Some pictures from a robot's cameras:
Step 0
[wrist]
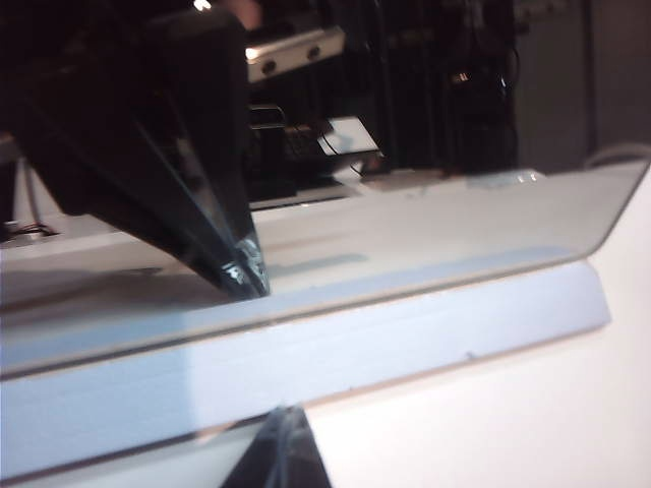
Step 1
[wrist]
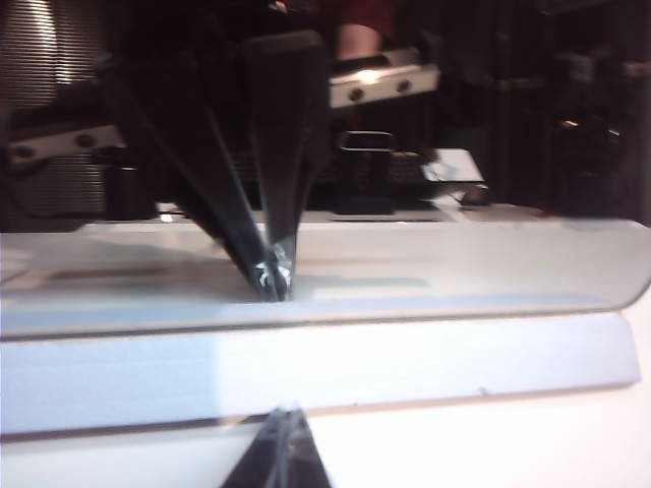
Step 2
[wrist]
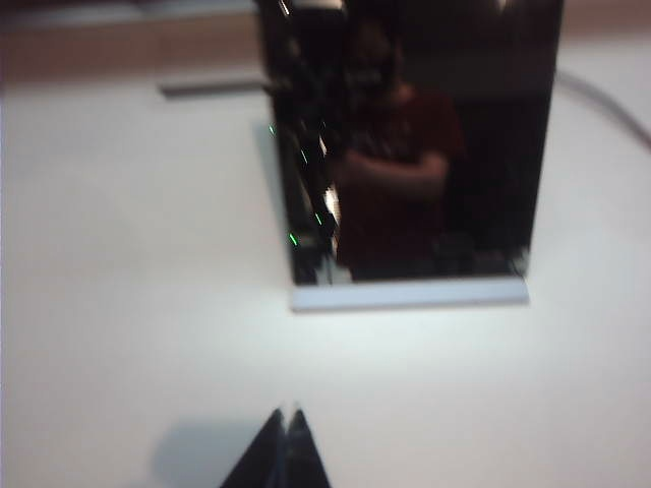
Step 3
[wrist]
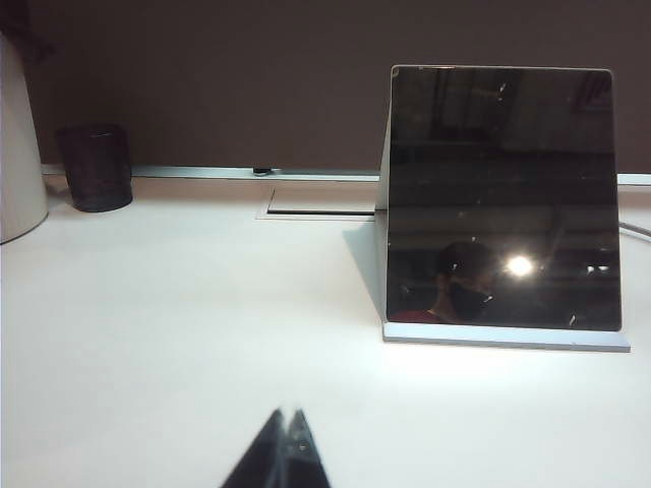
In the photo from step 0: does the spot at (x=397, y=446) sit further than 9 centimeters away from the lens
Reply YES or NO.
YES

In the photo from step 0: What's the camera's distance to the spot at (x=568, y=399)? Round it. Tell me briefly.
13 centimeters from the camera.

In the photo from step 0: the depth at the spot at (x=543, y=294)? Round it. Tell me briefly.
About 13 centimeters.

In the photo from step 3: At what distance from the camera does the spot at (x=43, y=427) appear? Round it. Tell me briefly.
Somewhere near 29 centimeters.

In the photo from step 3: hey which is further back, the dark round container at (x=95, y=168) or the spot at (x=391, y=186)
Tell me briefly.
The farther one is the dark round container at (x=95, y=168).

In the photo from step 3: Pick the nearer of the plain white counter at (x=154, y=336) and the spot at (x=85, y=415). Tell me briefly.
I'd say the spot at (x=85, y=415).

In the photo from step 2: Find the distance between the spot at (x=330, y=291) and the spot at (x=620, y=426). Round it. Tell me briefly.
The distance is about 24 centimeters.

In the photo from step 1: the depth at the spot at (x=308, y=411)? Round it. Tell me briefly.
I'd estimate 11 centimeters.

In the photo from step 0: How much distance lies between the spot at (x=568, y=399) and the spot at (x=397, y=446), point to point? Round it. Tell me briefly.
Roughly 5 centimeters.

